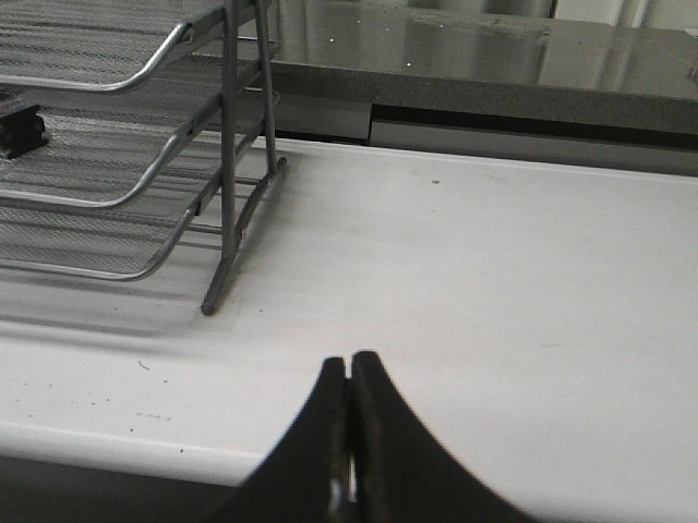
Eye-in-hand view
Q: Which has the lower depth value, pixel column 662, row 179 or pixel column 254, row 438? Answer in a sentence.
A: Looking at pixel column 662, row 179 and pixel column 254, row 438, what sits nearer the lens is pixel column 254, row 438.
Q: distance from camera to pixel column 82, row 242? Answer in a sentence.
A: In this image, the depth of pixel column 82, row 242 is roughly 442mm.
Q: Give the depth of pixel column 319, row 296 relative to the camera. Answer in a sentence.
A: The range from the camera to pixel column 319, row 296 is 412mm.
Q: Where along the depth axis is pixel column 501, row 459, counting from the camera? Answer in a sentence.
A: The distance between the lens and pixel column 501, row 459 is 299mm.
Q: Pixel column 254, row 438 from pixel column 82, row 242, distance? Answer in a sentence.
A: The direct distance between pixel column 254, row 438 and pixel column 82, row 242 works out to 244mm.
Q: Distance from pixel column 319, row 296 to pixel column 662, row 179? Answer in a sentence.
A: From pixel column 662, row 179 to pixel column 319, row 296 it is 477mm.
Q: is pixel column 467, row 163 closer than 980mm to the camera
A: Yes.
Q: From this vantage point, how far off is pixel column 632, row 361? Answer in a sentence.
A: The estimated depth of pixel column 632, row 361 from the camera is 372mm.
